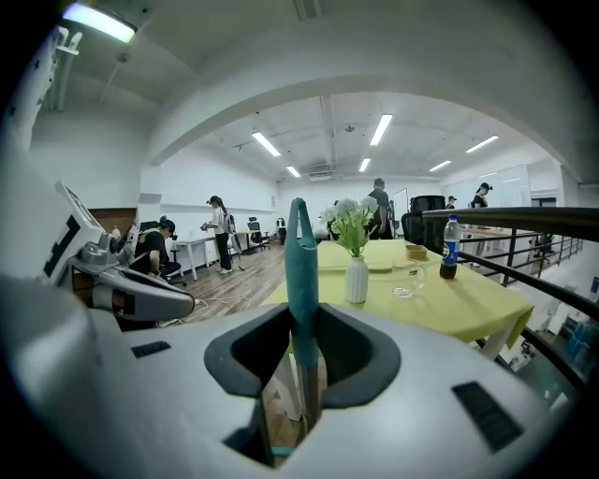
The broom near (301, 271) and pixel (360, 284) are 0.31 m apart.
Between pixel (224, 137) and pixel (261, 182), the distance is 2.47 m.
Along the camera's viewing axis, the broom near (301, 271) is 0.09 m out.
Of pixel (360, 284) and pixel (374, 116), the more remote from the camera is pixel (374, 116).
